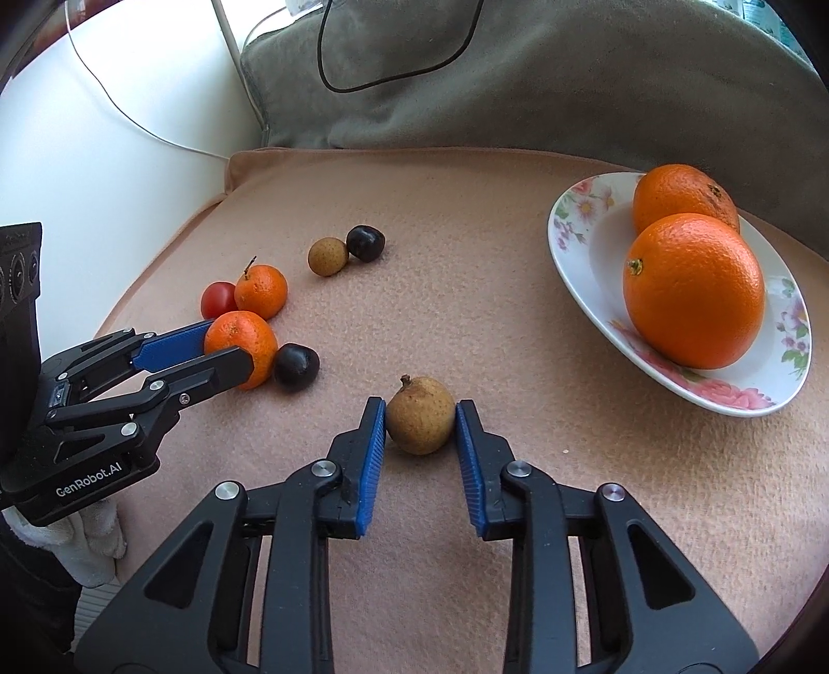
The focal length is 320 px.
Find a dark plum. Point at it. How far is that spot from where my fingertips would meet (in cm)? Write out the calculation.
Where the fingertips would meet: pixel (419, 416), depth ≈ 12.9 cm
Dark plum: pixel (363, 242), depth ≈ 19.5 cm
Forward = object depth − fingertip depth = 19.5 − 12.9 = 6.6 cm
Right of the fingertips ≈ -3.4 cm
Down from the fingertips ≈ -9.0 cm
Total distance = √(forward² + right² + down²) = √(6.6² + (-3.4)² + (-9.0)²) = 11.7 cm
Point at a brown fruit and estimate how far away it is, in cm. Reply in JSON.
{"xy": [421, 410], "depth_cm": 11.0}
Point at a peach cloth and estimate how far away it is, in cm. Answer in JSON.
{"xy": [465, 300], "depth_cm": 16.9}
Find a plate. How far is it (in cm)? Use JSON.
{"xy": [591, 233], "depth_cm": 15.9}
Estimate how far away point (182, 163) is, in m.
0.293
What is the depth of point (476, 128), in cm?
23.3
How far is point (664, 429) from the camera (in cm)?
10.1
